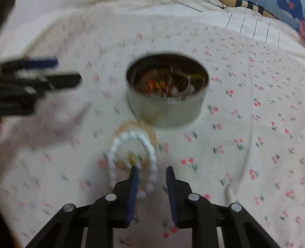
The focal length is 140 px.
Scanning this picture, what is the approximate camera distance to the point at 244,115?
152 millimetres

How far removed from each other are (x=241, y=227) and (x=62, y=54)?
18.24 inches

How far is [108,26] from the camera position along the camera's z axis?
35.3 centimetres

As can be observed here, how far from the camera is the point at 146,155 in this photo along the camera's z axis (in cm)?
14.4

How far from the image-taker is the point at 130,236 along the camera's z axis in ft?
0.305

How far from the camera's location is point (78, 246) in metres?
0.044

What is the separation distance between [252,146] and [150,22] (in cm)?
43.1

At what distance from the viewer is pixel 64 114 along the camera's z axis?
186mm

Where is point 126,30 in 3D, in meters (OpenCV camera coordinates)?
(-0.069, -0.257, 0.318)

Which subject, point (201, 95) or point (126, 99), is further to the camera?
point (126, 99)

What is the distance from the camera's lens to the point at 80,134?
0.529 ft

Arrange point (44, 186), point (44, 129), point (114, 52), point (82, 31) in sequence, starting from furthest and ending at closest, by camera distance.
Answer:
point (82, 31) > point (114, 52) > point (44, 129) > point (44, 186)

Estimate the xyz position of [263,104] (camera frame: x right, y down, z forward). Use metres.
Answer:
(0.164, -0.034, 0.159)

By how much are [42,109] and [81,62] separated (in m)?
0.132

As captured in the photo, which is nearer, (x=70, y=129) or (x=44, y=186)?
(x=44, y=186)

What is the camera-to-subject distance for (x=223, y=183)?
11.7 cm

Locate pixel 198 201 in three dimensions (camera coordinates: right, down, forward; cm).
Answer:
(2.6, 4.3, 6.7)

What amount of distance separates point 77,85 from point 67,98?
10.3 cm

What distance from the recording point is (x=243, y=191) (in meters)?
0.108

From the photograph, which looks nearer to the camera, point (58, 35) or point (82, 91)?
point (82, 91)

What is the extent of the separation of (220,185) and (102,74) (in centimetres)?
23.8

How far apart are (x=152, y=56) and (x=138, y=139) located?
114mm

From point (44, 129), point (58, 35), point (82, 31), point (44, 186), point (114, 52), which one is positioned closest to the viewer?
point (44, 186)
